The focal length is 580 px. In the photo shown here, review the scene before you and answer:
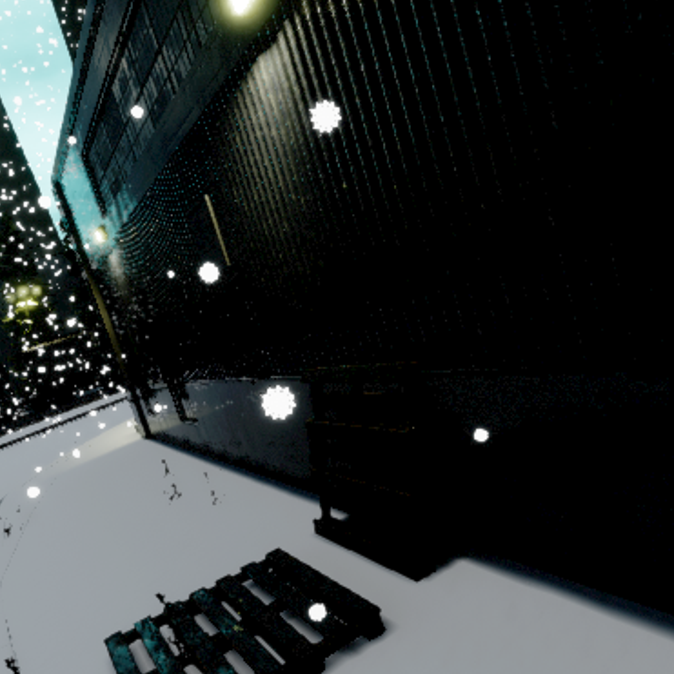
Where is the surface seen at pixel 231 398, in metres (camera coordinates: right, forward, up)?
(-1.84, 9.81, -1.09)

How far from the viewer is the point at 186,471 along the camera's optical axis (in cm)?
1158

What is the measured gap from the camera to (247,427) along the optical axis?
31.4 ft

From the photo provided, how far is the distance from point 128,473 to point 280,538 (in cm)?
750

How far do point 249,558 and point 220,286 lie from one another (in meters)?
4.01

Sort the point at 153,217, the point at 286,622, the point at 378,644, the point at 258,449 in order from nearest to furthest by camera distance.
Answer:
the point at 378,644 < the point at 286,622 < the point at 258,449 < the point at 153,217

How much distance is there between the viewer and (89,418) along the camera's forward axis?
31.2 meters

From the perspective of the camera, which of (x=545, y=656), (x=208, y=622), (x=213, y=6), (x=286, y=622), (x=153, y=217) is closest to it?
(x=545, y=656)

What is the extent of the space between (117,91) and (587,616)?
34.0 ft

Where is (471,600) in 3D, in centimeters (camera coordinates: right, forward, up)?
(106, 457, -212)

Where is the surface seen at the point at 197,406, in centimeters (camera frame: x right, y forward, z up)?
(-293, 1176, -146)

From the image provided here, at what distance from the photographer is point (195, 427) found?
40.8ft

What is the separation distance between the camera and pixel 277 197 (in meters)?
6.48

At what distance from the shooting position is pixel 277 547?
661 centimetres

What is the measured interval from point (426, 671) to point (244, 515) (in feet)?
15.1

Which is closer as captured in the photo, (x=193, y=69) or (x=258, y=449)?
(x=193, y=69)

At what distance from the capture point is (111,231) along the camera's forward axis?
13.1 m

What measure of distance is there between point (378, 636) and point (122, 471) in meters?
10.5

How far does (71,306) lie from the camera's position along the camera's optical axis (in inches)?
2135

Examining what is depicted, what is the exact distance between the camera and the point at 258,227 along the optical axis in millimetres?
7053

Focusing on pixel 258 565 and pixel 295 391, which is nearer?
pixel 258 565

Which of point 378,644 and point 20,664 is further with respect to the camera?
point 20,664

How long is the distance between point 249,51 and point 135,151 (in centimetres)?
516
